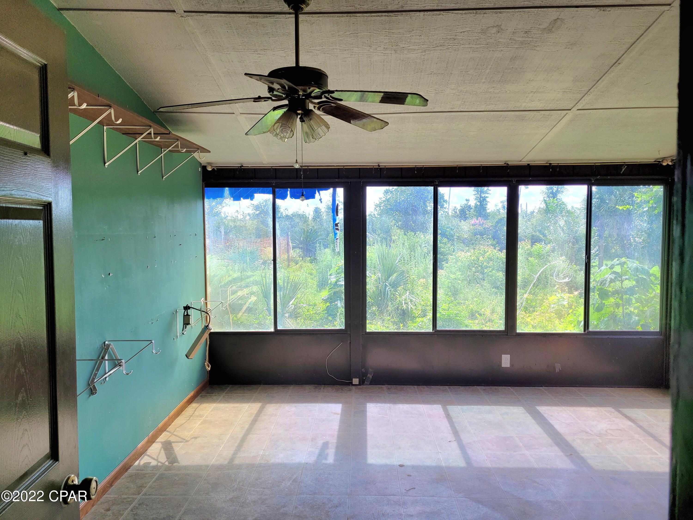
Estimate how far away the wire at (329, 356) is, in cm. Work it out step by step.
Endpoints: (339, 343), (347, 383)
Real size ≈ 40.2 cm
Apparent size = √((347 − 339)² + (383 − 343)²) = 41 px
Focal length ≈ 520 px
Depth = focal length × real size / apparent size = 520 × 40.2 / 41 = 509.9 cm
